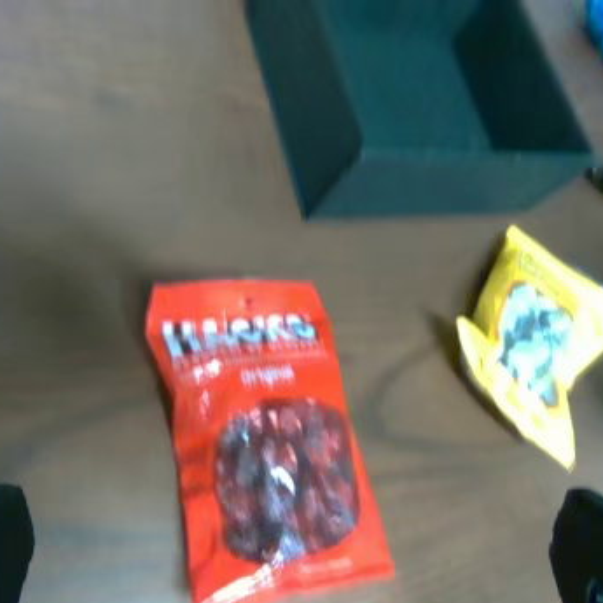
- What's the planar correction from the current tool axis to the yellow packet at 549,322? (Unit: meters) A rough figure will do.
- It's 0.17 meters to the right and 0.10 meters down in the gripper's frame.
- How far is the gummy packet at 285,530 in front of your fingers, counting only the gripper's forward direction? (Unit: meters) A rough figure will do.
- 0.13 meters from the fingertips.
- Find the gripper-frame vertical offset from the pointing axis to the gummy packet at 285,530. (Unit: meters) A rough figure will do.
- In gripper coordinates, the vertical correction needed to align with the gummy packet at 285,530 is 0.14 meters down.
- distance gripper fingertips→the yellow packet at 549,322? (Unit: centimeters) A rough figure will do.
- 33 centimeters.
